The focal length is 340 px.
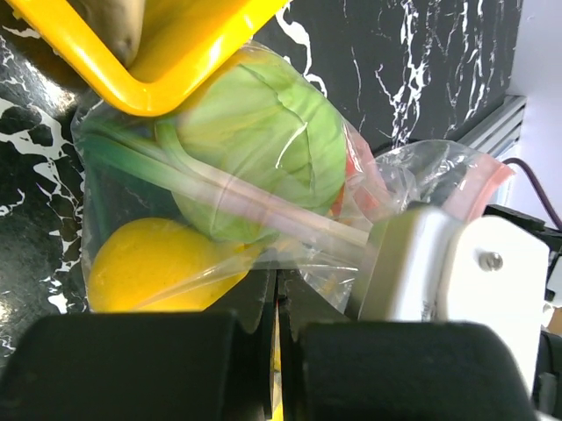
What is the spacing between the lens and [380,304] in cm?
8.9

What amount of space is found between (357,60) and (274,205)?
201 millimetres

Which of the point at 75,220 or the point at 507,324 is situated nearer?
the point at 507,324

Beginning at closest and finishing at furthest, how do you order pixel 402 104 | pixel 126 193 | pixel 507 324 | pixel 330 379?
pixel 330 379 → pixel 507 324 → pixel 126 193 → pixel 402 104

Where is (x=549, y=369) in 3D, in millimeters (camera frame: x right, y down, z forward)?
(107, 63, 136)

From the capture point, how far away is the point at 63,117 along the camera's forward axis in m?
0.16

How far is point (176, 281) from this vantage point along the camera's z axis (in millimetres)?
142

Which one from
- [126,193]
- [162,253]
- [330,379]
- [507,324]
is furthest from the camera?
[126,193]

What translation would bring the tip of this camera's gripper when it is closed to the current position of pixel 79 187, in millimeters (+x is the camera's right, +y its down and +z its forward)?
(-105, -33, 29)

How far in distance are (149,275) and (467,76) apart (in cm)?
43.1

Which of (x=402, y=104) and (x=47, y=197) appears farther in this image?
(x=402, y=104)

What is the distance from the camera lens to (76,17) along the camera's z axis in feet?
0.35

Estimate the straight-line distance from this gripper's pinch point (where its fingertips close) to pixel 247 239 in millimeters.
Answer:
17

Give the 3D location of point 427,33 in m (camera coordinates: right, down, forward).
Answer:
(0.141, -0.175, 0.330)

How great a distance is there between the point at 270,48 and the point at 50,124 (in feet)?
0.45

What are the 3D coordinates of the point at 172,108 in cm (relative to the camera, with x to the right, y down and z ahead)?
(-4.3, -4.1, 13.4)

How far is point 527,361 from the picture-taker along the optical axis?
0.276 feet

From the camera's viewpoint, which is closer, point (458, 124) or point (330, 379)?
point (330, 379)

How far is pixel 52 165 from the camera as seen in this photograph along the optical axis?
0.548 ft

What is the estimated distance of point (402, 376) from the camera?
30 millimetres

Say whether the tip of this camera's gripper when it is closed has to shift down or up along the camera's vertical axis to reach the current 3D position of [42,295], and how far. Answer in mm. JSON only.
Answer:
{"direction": "down", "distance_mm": 25}

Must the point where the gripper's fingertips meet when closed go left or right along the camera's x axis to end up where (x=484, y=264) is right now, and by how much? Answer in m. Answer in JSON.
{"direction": "right", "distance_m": 0.053}

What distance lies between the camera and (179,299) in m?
0.14

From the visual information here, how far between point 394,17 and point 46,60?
0.27m

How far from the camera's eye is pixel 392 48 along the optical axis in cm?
30.3

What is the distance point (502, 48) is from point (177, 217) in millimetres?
499

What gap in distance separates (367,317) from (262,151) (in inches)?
3.30
